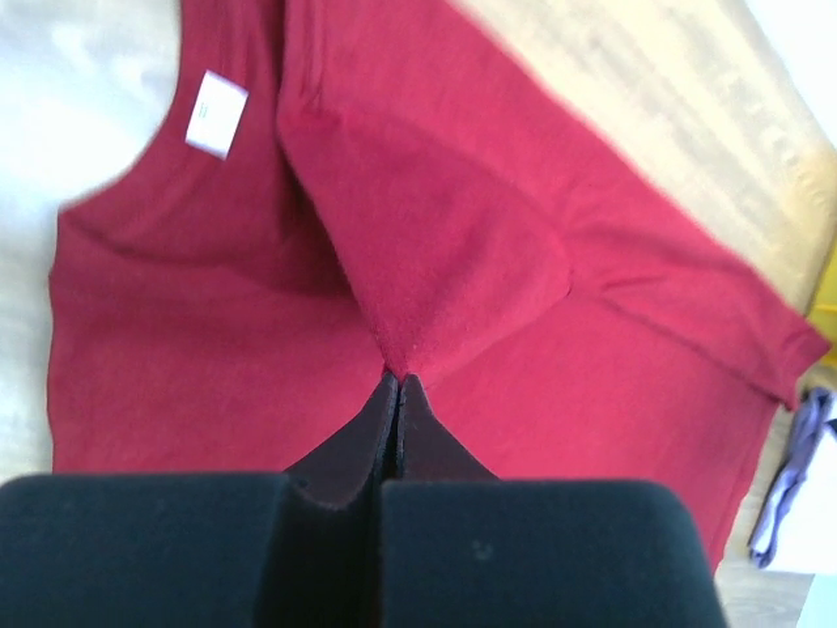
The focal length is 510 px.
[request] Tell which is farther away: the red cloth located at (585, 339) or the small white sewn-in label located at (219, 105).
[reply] The red cloth is further away.
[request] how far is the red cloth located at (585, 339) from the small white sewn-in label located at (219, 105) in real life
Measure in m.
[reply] About 0.283 metres.
